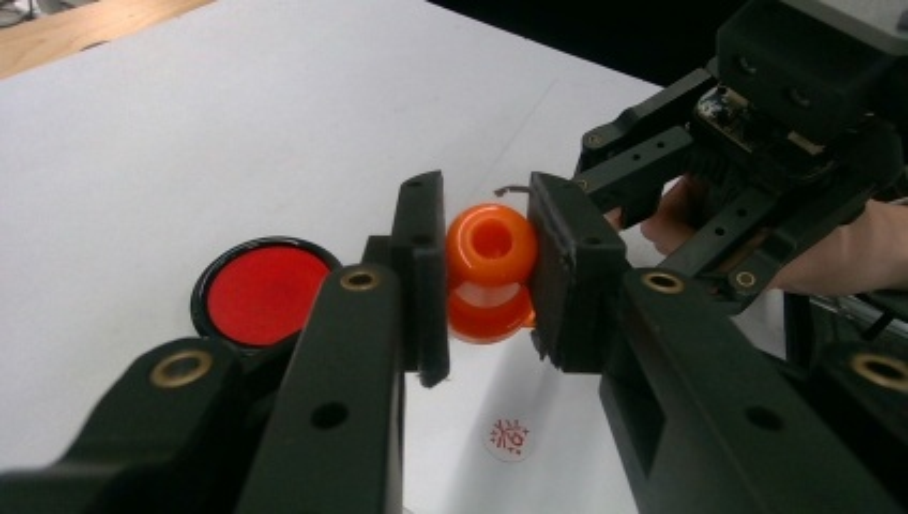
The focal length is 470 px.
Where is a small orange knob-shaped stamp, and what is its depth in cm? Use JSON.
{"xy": [489, 245], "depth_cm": 10.5}
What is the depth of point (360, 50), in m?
0.41
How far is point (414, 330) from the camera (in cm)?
8.4
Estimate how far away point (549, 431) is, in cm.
20.1
